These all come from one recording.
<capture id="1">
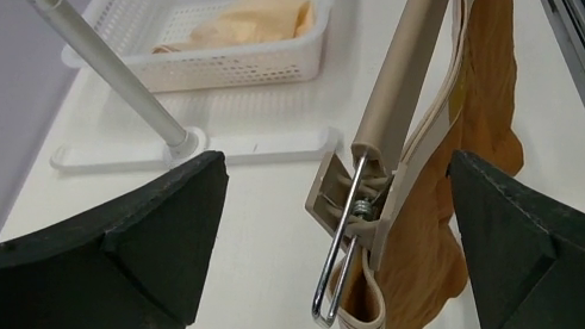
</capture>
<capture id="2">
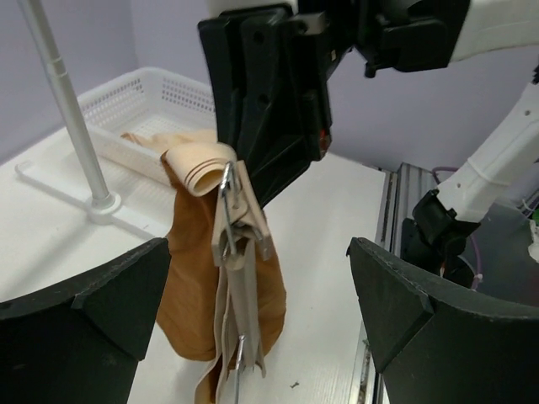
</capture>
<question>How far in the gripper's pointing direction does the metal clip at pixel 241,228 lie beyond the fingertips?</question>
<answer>about 1.3 centimeters</answer>
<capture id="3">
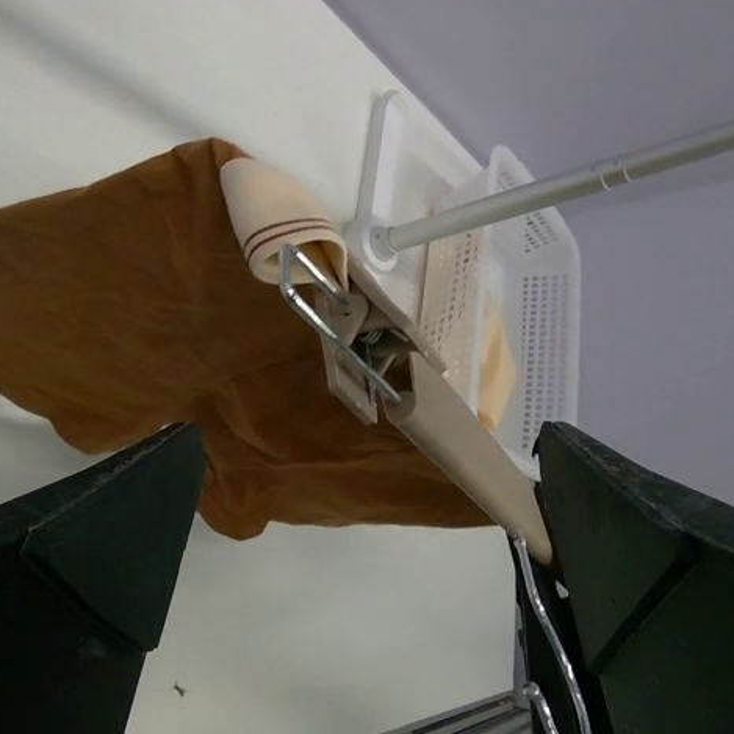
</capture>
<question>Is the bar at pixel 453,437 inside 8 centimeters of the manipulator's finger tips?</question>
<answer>yes</answer>
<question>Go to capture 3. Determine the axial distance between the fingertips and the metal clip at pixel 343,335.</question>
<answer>about 2.8 centimeters</answer>
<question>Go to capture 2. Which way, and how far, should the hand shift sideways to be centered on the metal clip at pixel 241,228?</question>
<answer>0.9 centimeters to the left</answer>
